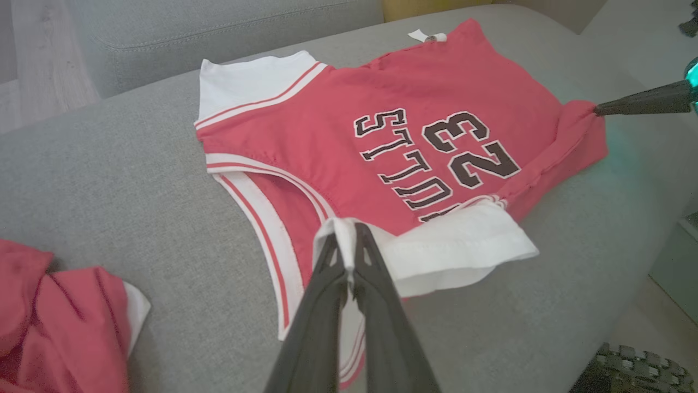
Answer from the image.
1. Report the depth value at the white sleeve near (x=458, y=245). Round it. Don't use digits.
Twelve centimetres
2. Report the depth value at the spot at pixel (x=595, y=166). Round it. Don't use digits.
Thirty-two centimetres
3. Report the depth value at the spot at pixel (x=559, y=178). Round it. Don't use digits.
Twenty-eight centimetres
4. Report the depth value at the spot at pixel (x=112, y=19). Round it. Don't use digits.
Thirty-seven centimetres
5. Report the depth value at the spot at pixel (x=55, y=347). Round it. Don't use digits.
Fourteen centimetres
